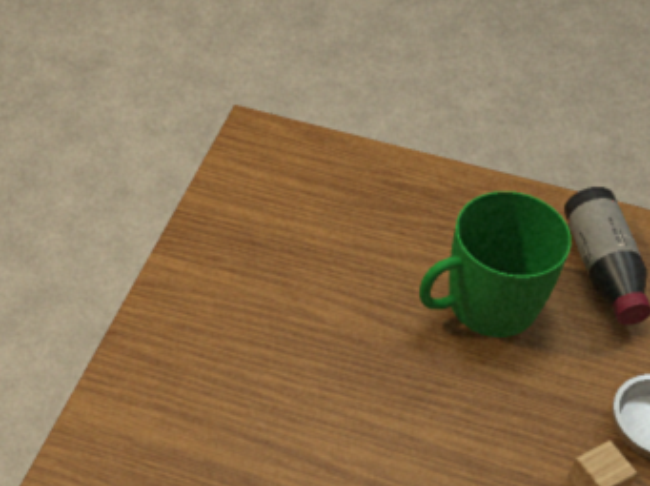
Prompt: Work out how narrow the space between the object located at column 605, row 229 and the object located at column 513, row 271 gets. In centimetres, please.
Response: 4.1

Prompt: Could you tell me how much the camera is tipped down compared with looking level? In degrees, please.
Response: 49

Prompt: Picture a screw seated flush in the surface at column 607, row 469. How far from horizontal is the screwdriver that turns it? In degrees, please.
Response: 90

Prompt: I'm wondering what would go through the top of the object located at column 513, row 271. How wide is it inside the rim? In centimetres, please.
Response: 9.1

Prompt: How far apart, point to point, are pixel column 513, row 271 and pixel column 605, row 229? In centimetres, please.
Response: 8.8

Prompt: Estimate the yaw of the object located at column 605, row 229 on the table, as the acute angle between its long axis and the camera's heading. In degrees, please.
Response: 12

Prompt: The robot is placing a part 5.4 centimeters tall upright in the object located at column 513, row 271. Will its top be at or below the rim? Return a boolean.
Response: true

